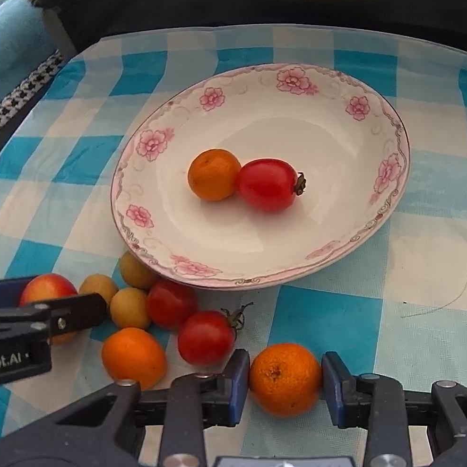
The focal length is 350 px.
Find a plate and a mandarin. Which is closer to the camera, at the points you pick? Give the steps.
Plate: at (380, 104), depth ≈ 20.0 cm
Mandarin: at (286, 379), depth ≈ 12.9 cm
Depths: 12.9 < 20.0
Closer: mandarin
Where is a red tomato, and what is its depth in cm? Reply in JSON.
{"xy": [268, 185], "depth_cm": 18.8}
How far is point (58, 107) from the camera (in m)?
0.298
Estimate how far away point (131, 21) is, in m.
0.264
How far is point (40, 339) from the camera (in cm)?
11.3
